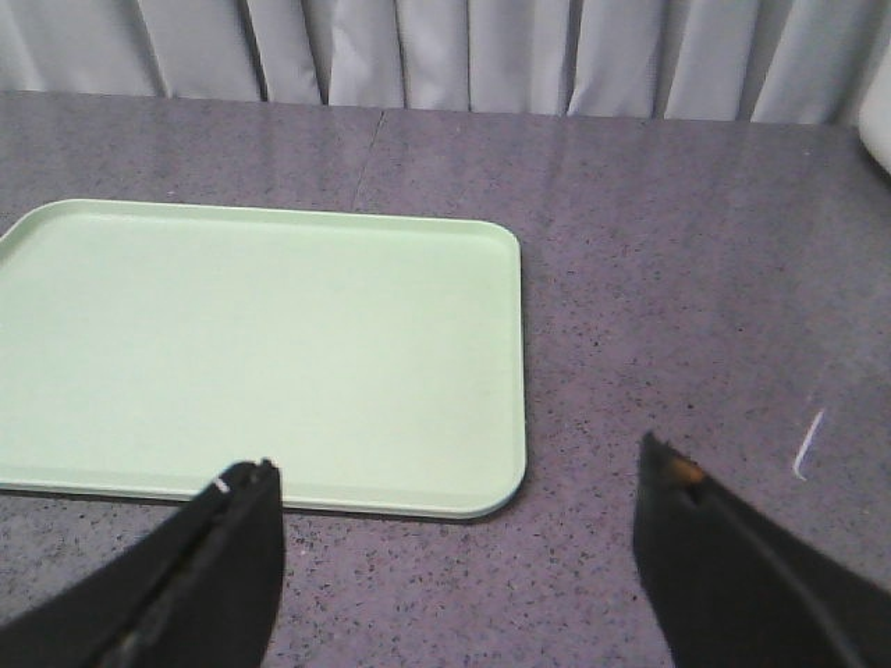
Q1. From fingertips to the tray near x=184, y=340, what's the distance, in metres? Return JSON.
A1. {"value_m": 0.356}

